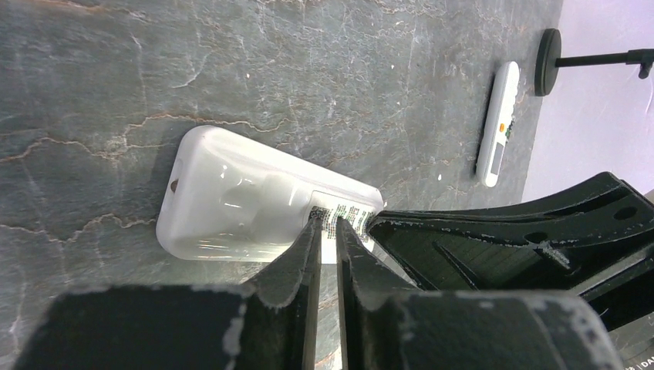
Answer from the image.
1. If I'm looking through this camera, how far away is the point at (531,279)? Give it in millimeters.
158 mm from the camera.
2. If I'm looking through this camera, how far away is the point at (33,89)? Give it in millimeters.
89 mm from the camera.
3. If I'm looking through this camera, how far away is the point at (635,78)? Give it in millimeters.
625 mm from the camera.
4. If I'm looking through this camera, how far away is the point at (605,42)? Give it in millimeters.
655 mm from the camera.
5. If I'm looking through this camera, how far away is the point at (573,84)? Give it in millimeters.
682 mm from the camera.
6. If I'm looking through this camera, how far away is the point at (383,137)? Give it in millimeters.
230 mm from the camera.
